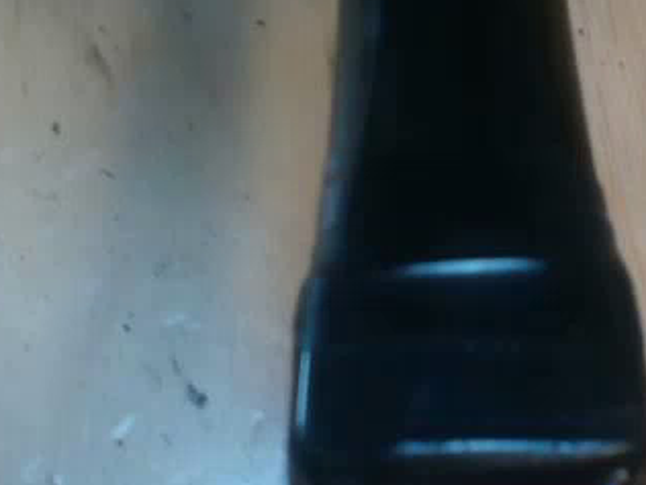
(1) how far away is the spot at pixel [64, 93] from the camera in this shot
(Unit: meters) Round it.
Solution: Roughly 0.25 m.
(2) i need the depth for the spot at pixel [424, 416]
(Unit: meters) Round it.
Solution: Close to 0.09 m.
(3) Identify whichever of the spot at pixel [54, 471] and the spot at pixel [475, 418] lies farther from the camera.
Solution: That's the spot at pixel [54, 471].
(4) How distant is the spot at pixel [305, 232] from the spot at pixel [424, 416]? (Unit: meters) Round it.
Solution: 0.16 m
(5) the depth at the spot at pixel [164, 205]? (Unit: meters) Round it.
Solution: It's roughly 0.25 m from the lens.
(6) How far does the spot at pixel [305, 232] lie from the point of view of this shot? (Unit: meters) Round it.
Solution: Around 0.24 m.
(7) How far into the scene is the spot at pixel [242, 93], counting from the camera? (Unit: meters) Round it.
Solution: Its depth is about 0.25 m.
